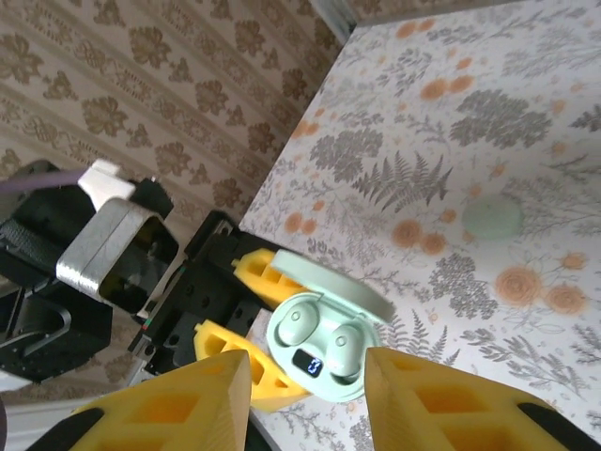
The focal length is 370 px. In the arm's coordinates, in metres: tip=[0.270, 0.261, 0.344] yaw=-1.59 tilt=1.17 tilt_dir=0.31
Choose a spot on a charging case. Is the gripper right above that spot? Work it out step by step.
Charging case: pixel (343, 301)
Where the gripper would land: (551, 442)
Gap right in the image ≈ -0.012 m
Gap up in the image ≈ 0.034 m
Image right, in the arm's axes = (cos(yaw), sin(yaw)) = (cos(-1.59), sin(-1.59)) = (-0.019, -1.000)
Image up, in the arm's axes = (-sin(yaw), cos(yaw)) = (1.000, -0.019)
Move = gap right · image right + gap up · image up = -0.012 · (-0.019, -1.000) + 0.034 · (1.000, -0.019) = (0.034, 0.011) m
New position = tip + move = (0.270, 0.261) + (0.034, 0.011) = (0.304, 0.272) m
Length of the move = √(0.034² + 0.011²) = 0.036 m
Lined up (within 0.02 m)? 0.036 ≥ 0.02, so no
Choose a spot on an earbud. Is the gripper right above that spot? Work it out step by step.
Earbud: pixel (299, 323)
Where the gripper would land: (551, 442)
Gap right in the image ≈ -0.045 m
Gap up in the image ≈ 0.037 m
Image right, in the arm's axes = (cos(yaw), sin(yaw)) = (cos(-1.59), sin(-1.59)) = (-0.019, -1.000)
Image up, in the arm's axes = (-sin(yaw), cos(yaw)) = (1.000, -0.019)
Move = gap right · image right + gap up · image up = -0.045 · (-0.019, -1.000) + 0.037 · (1.000, -0.019) = (0.038, 0.044) m
New position = tip + move = (0.270, 0.261) + (0.038, 0.044) = (0.308, 0.305) m
Length of the move = √(0.038² + 0.044²) = 0.058 m
Lined up (within 0.02 m)? 0.058 ≥ 0.02, so no
